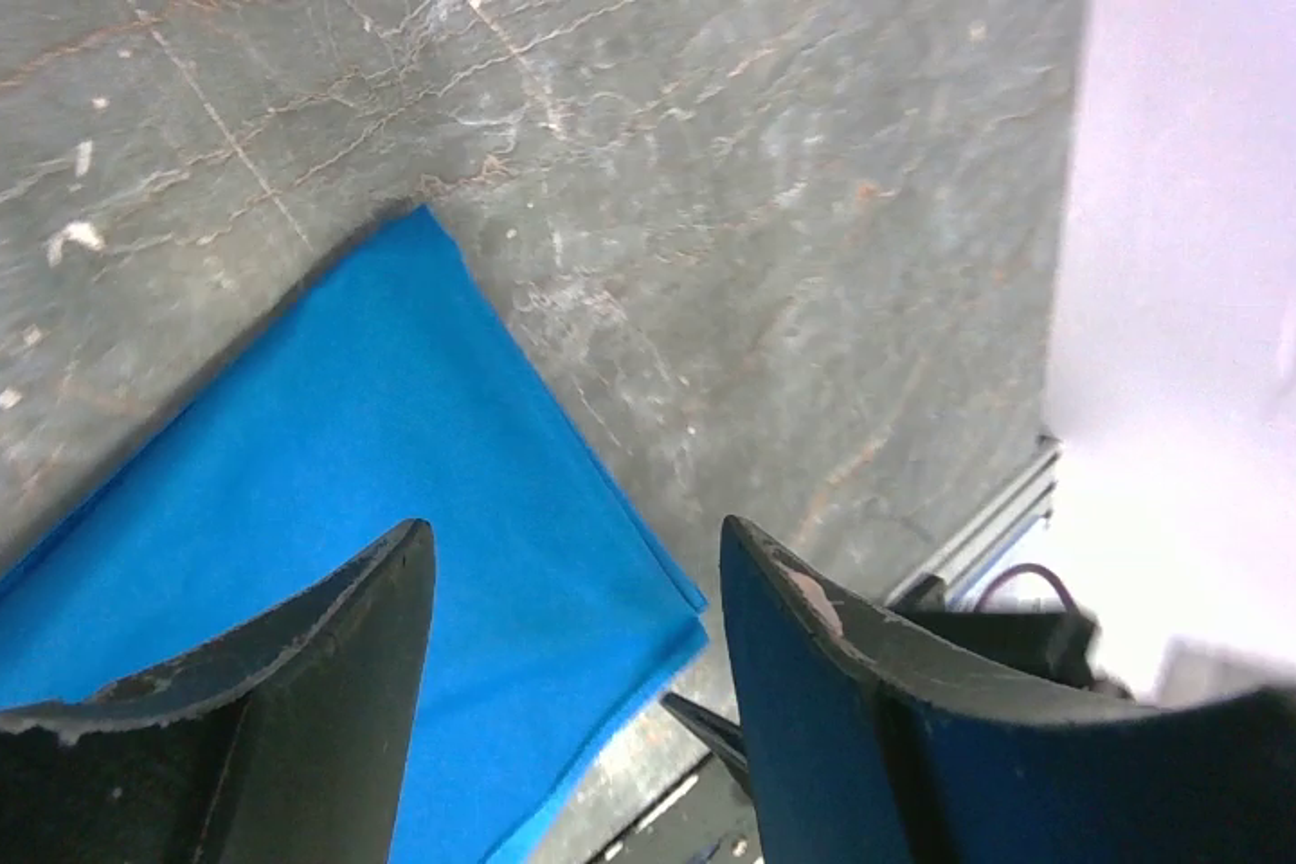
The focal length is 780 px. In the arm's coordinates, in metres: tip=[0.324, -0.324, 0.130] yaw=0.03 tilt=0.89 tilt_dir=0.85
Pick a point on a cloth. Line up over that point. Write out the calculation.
Cloth: at (382, 418)
Spot straight below the gripper: (339, 421)
Gap right in the picture ≈ 0.014 m
Gap up in the picture ≈ -0.002 m
Picture right, in the arm's axes = (cos(yaw), sin(yaw)) = (cos(0.03), sin(0.03)) = (1.000, 0.030)
Picture up, in the arm's axes = (-sin(yaw), cos(yaw)) = (-0.030, 1.000)
Move = gap right * picture right + gap up * picture up = 0.014 * (1.000, 0.030) + (-0.002) * (-0.030, 1.000) = (0.014, -0.002) m
New position = tip + move = (0.324, -0.324) + (0.014, -0.002) = (0.338, -0.326) m
Distance to move = sqrt(0.014^2 + (-0.002)^2) = 0.014 m
Lined up already (within 0.02 m)? 0.014 < 0.02, so yes
